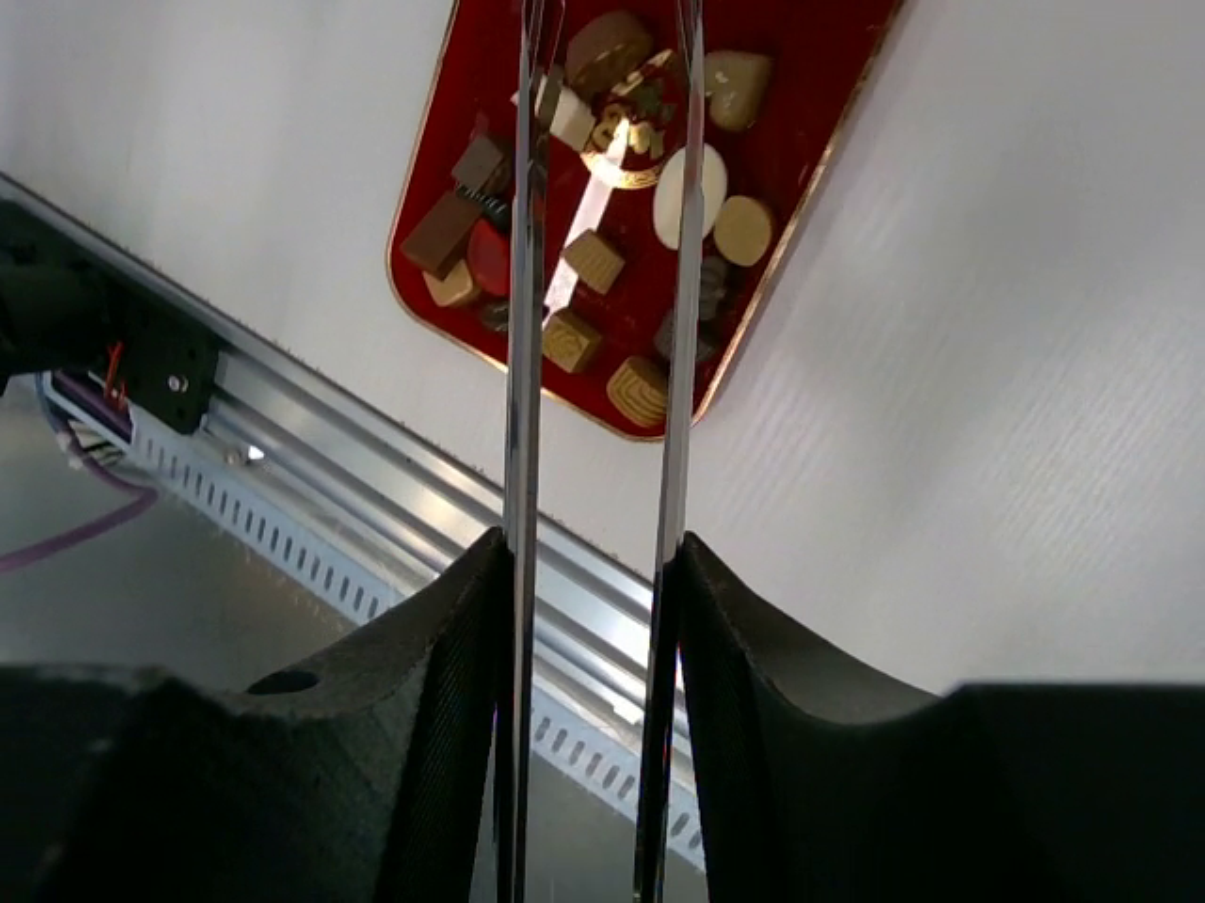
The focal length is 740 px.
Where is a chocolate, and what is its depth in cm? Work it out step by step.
Pixel: (433, 245)
Endpoints: (420, 266), (468, 201)
Size in the image = √((468 - 420)² + (266 - 201)²) = 81 px
Actual size ≈ 3.6 cm
Depth = focal length × actual size / size in the image = 740 × 3.6 / 81 = 32.9 cm
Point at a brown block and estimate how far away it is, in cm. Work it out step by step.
Pixel: (571, 339)
Endpoints: (555, 361), (582, 321)
Size in the image = √((582 - 555)² + (361 - 321)²) = 48 px
Actual size ≈ 2.1 cm
Depth = focal length × actual size / size in the image = 740 × 2.1 / 48 = 32.4 cm
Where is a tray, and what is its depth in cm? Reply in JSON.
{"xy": [821, 42], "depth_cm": 26.5}
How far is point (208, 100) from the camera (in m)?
0.384
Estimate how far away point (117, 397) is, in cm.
47.1
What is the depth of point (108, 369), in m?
0.450
